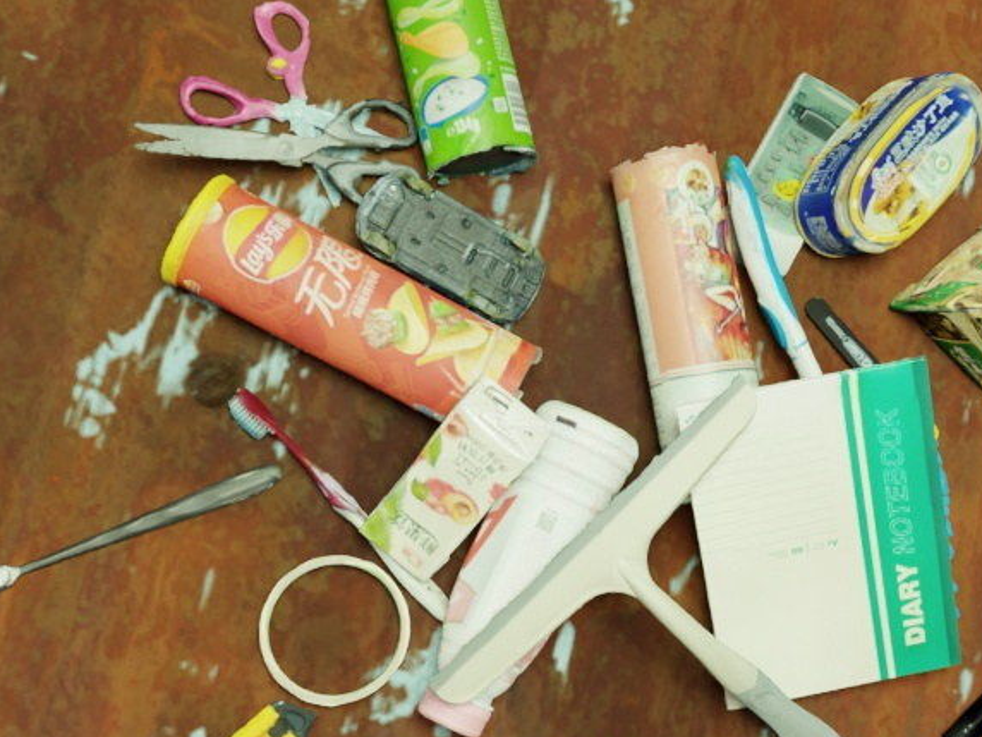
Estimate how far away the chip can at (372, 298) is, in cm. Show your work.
Edges: (185, 209), (518, 391)
Real size across the view ≈ 22.4 cm
Apparent size = √((518 - 185)² + (391 - 209)²) = 379 px
Focal length ≈ 1580 px
Depth = focal length × real size / apparent size = 1580 × 22.4 / 379 = 93.4 cm
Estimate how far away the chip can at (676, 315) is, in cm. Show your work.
Edges: (660, 148), (708, 407)
Real size across the view ≈ 16.3 cm
Apparent size = √((708 - 660)² + (407 - 148)²) = 263 px
Depth = focal length × real size / apparent size = 1580 × 16.3 / 263 = 97.9 cm
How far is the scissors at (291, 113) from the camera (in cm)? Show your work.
Edges: (256, 6), (406, 146)
Real size across the view ≈ 12.6 cm
Apparent size = √((406 - 256)² + (146 - 6)²) = 205 px
Depth = focal length × real size / apparent size = 1580 × 12.6 / 205 = 97.1 cm
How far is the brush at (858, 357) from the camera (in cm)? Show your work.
Edges: (727, 200), (948, 534)
Real size across the view ≈ 25.1 cm
Apparent size = √((948 - 727)² + (534 - 200)²) = 400 px
Depth = focal length × real size / apparent size = 1580 × 25.1 / 400 = 99.1 cm
